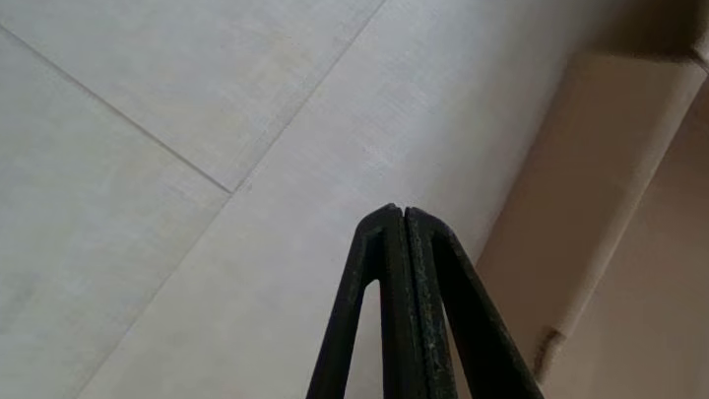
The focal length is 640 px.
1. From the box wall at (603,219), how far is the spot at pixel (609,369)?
roughly 20.1 cm
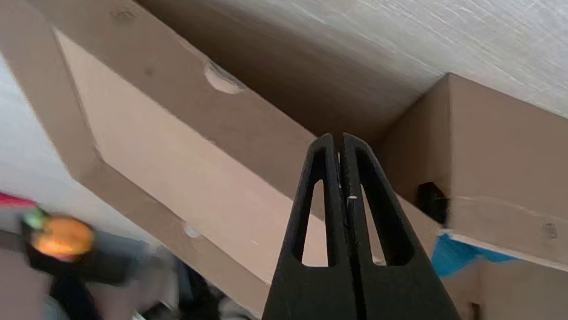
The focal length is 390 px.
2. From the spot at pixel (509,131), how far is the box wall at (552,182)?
roughly 4.4 cm
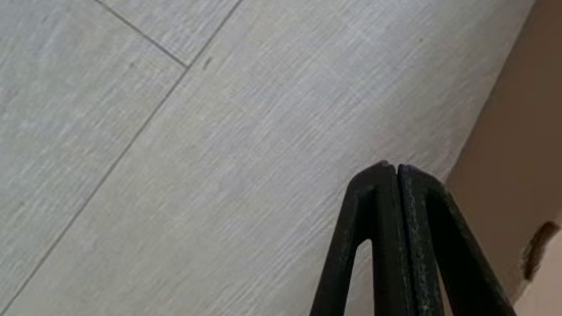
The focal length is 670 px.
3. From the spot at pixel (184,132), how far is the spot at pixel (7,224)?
roughly 12.4 cm
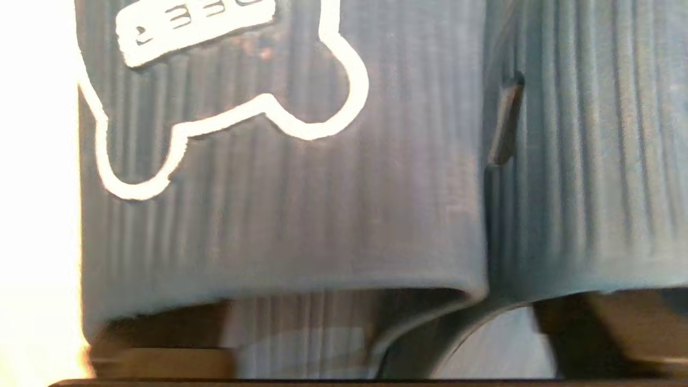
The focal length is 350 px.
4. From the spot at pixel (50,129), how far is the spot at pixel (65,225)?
roughly 3.5 cm
